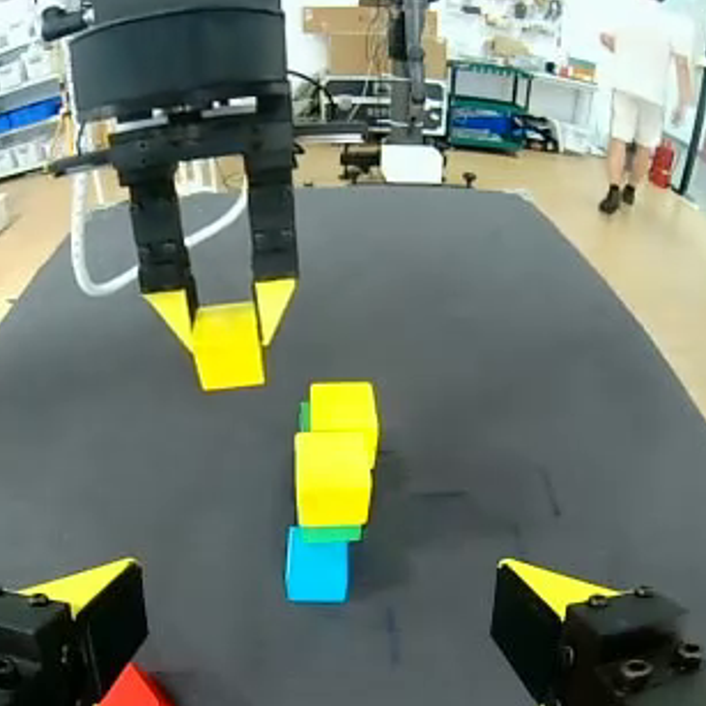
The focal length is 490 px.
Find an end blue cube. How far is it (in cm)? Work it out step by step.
Position in the image: (313, 564)
Endpoints: (286, 564), (348, 564)
Apparent span = 348 - 286 = 62 px
Actual span ≈ 3.0 cm
Depth = focal length × actual span / apparent span = 490 × 3.0 / 62 = 23.7 cm
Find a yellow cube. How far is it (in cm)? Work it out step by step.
Position in the image: (334, 477)
Endpoints: (333, 433), (333, 525)
Apparent span = 525 - 433 = 92 px
Actual span ≈ 3.9 cm
Depth = focal length × actual span / apparent span = 490 × 3.9 / 92 = 20.8 cm
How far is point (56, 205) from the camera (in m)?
2.761
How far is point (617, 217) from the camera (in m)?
2.624
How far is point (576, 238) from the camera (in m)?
2.331
